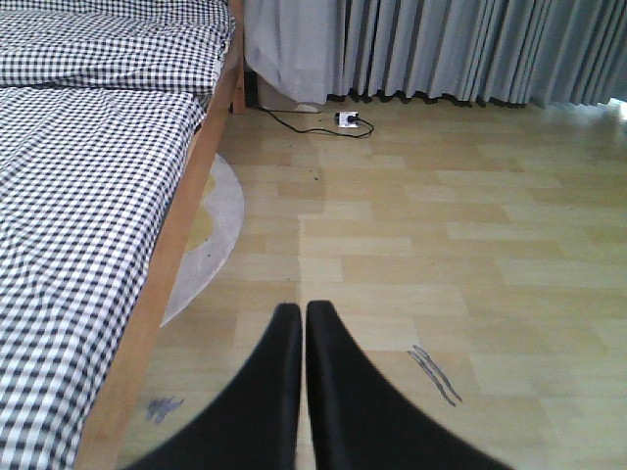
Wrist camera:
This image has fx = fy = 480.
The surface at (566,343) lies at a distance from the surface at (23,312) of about 1.3m.
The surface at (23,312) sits 0.7m from the camera.
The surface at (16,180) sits 1.0m from the camera.
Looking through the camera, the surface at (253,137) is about 2.3m away.
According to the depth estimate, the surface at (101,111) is 1.2m from the camera.
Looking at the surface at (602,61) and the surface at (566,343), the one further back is the surface at (602,61).
